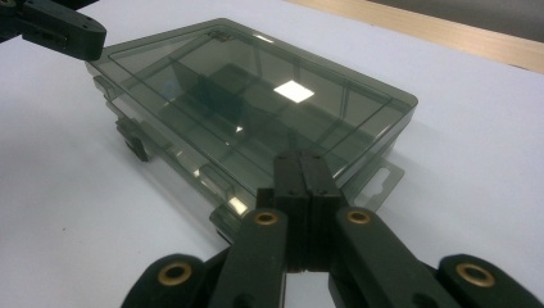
camera to the point at <471, 221> distance pls
Answer in metres.
Answer: Maybe 0.181 m.
How far away does the point at <302, 114> sit from the point where this was shot, in metres?
Answer: Approximately 0.253 m.
The point at <347, 48> is how far from the camera, in metres?
Answer: 0.308 m or so.
What's the length of the vector from the point at <347, 48> to the point at <471, 221>, in metres?
Answer: My estimate is 0.211 m.
